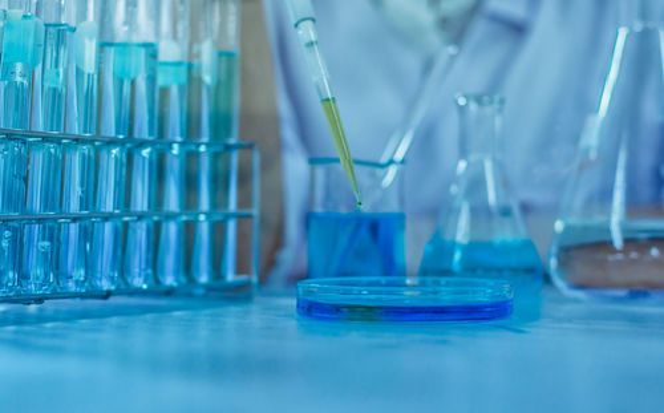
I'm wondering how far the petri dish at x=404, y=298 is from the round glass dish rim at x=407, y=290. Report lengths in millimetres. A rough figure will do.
It comes to 19 millimetres.
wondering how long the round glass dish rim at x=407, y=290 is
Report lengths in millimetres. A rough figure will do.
My estimate is 96 millimetres.
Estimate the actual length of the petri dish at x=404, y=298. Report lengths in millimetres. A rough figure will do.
It's 92 millimetres long.
